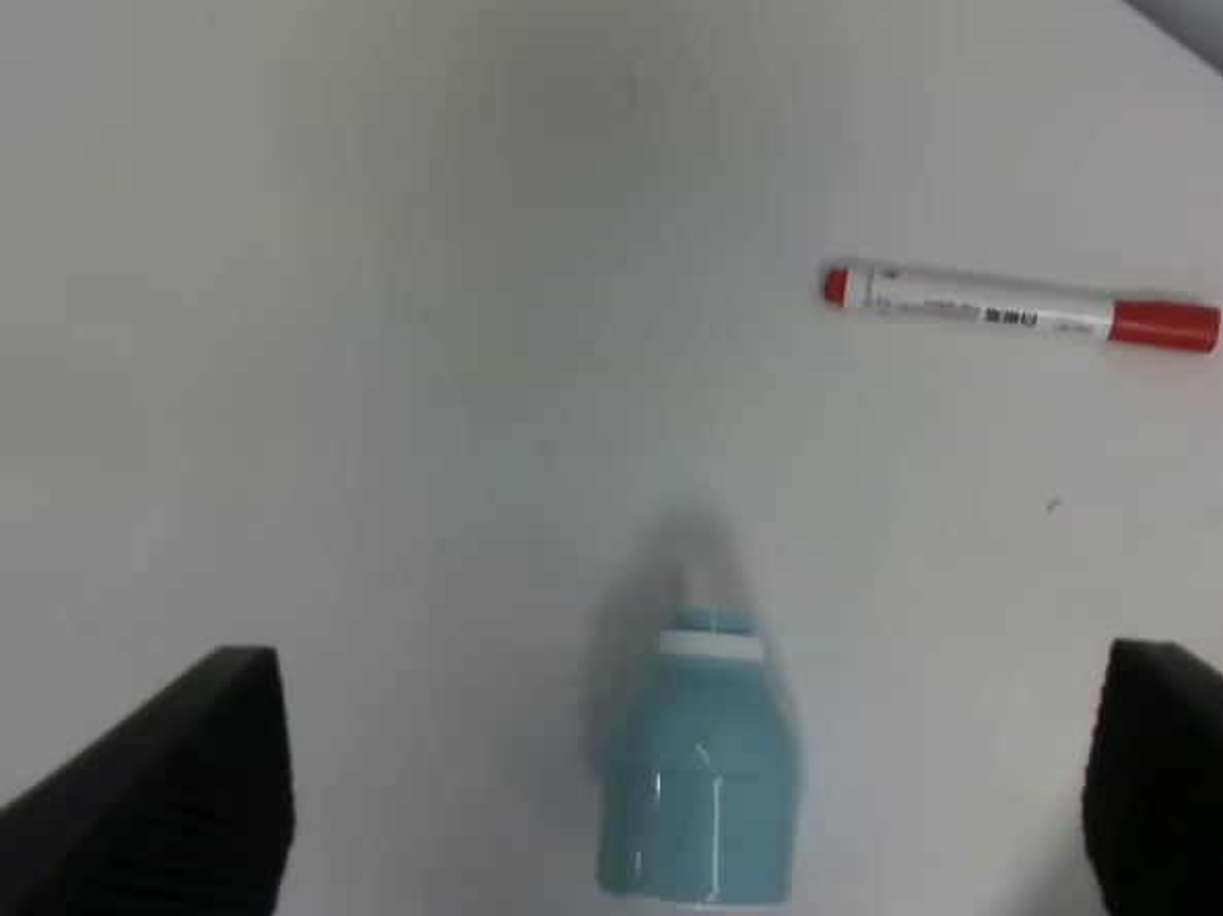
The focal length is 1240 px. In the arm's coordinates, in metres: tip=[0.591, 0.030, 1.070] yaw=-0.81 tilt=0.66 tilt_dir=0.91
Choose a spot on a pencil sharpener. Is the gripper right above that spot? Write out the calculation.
Pencil sharpener: at (698, 791)
Spot straight below the gripper: (773, 761)
Error right in the image: about -0.022 m
Error up in the image: about -0.008 m
Image right, in the arm's axes = (cos(yaw), sin(yaw)) = (cos(-0.81), sin(-0.81)) = (0.689, -0.724)
Image up, in the arm's axes = (-sin(yaw), cos(yaw)) = (0.724, 0.689)
Move = error right * image right + error up * image up = -0.022 * (0.689, -0.724) + (-0.008) * (0.724, 0.689) = (-0.021, 0.010) m
Goal = tip + move = (0.591, 0.030) + (-0.021, 0.010) = (0.570, 0.040) m
Distance to move = sqrt((-0.021)^2 + 0.010^2) = 0.023 m
Lined up (within 0.02 m)? 0.023 >= 0.02, so no
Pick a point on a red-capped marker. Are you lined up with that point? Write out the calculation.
Red-capped marker: at (1023, 306)
Spot straight below the gripper: (773, 761)
Error right in the image: about 0.098 m
Error up in the image: about 0.164 m
Image right, in the arm's axes = (cos(yaw), sin(yaw)) = (cos(-0.81), sin(-0.81)) = (0.689, -0.724)
Image up, in the arm's axes = (-sin(yaw), cos(yaw)) = (0.724, 0.689)
Move = error right * image right + error up * image up = 0.098 * (0.689, -0.724) + 0.164 * (0.724, 0.689) = (0.186, 0.042) m
Goal = tip + move = (0.591, 0.030) + (0.186, 0.042) = (0.777, 0.072) m
Distance to move = sqrt(0.186^2 + 0.042^2) = 0.191 m
Lined up (within 0.02 m)? 0.191 >= 0.02, so no
